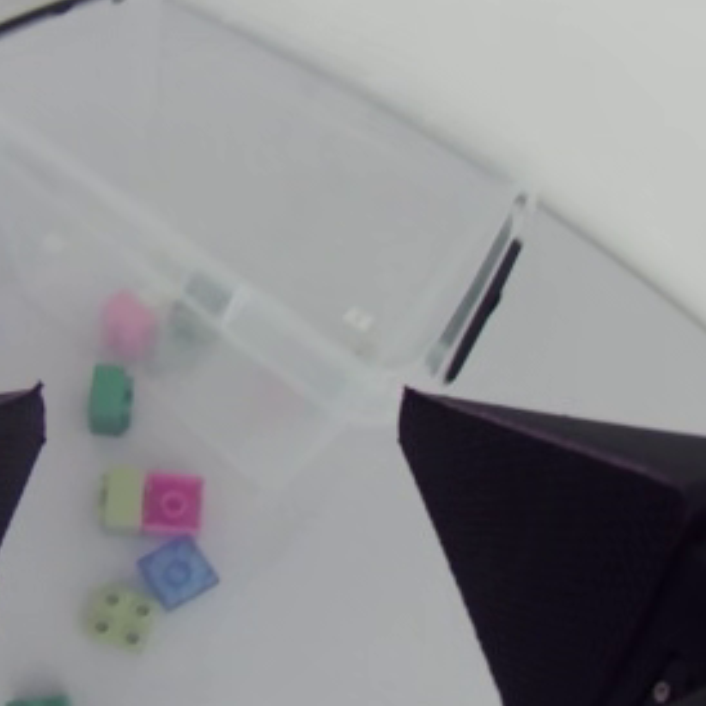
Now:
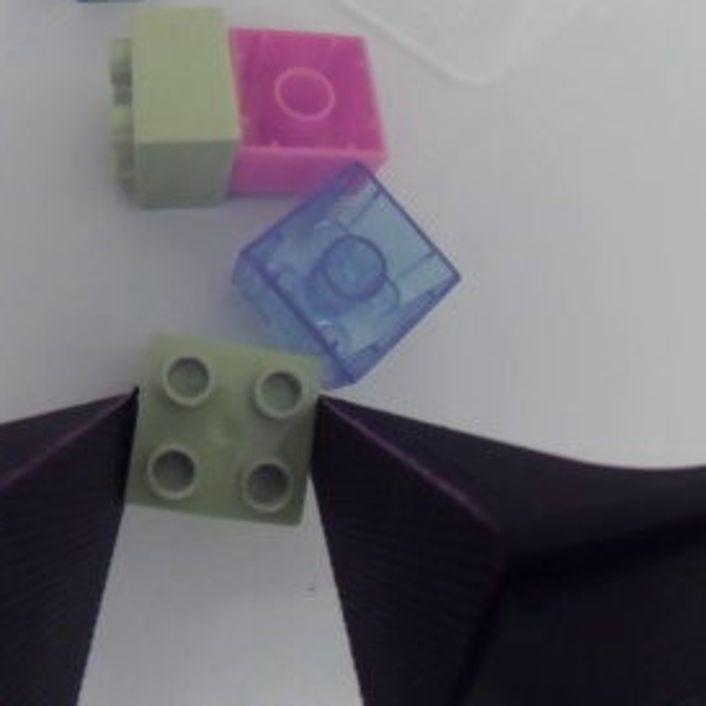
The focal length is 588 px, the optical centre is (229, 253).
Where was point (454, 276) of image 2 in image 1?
[216, 580]
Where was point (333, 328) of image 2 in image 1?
[165, 592]
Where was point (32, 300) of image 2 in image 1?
[60, 563]
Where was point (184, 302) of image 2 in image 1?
[118, 574]
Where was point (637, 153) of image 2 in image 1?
[372, 519]
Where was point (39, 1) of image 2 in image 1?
[73, 430]
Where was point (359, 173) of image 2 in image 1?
[185, 540]
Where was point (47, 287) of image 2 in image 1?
[66, 560]
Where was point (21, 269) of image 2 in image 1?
[57, 551]
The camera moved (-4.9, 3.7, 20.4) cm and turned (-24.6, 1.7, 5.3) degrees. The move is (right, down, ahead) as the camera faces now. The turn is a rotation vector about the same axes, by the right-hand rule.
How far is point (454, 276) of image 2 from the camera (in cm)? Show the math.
Match in image 1: (216, 580)
Lens distortion: too large to triangulate
Estimated depth ≈ 10.9 cm
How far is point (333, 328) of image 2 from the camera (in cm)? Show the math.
Match in image 1: (165, 592)
Lens distortion: too large to triangulate
Estimated depth ≈ 10.4 cm
